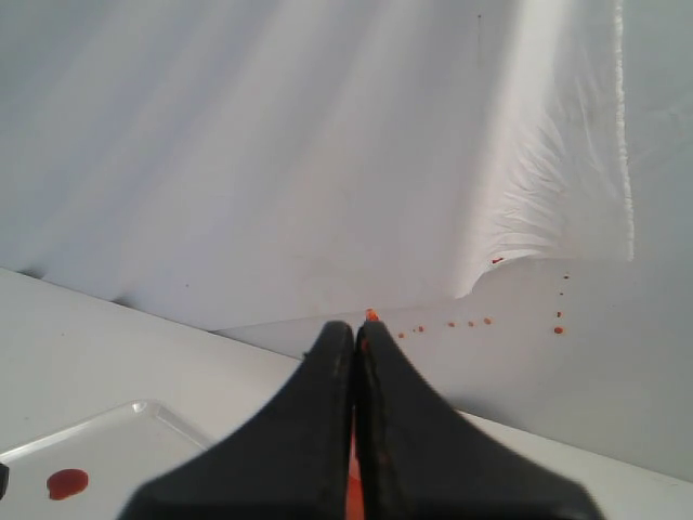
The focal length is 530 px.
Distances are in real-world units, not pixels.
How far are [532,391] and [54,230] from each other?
77.3cm

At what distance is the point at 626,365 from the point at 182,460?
491 millimetres

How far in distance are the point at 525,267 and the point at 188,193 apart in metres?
0.467

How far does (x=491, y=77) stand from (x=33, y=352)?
0.657 metres

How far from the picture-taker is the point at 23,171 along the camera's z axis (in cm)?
88.7

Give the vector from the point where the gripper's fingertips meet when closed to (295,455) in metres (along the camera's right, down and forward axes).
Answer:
(-0.008, -0.007, -0.055)

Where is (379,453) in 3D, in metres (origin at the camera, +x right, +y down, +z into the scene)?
(0.004, 0.027, 0.068)

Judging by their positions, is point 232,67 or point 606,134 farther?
point 232,67

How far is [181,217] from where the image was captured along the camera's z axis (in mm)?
780

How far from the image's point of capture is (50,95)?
0.827 metres

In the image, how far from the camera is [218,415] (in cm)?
61.8

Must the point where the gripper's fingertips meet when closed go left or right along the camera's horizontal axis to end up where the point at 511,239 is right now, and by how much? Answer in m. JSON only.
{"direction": "right", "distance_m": 0.181}

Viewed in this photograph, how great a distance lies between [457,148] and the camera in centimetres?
59.5

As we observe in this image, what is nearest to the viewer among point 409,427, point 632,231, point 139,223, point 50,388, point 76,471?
point 409,427

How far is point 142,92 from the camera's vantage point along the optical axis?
75.8 cm

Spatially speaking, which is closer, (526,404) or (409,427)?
(409,427)

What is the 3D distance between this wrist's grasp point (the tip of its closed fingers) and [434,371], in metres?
0.603

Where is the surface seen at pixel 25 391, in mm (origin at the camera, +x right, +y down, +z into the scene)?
(-368, 176, 618)

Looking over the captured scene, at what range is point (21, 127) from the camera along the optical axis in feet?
2.841

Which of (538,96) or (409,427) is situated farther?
(538,96)

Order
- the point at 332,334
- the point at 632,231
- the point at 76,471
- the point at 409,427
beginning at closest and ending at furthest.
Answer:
1. the point at 409,427
2. the point at 332,334
3. the point at 76,471
4. the point at 632,231

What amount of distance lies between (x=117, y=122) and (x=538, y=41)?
0.582m

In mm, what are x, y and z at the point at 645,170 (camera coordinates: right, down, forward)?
(304, -69, 547)

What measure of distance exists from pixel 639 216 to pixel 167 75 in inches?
24.07

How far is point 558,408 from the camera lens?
25.54 inches

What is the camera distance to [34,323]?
0.782m

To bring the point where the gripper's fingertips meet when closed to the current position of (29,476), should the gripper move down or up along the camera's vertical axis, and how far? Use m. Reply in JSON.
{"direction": "down", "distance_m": 0.183}
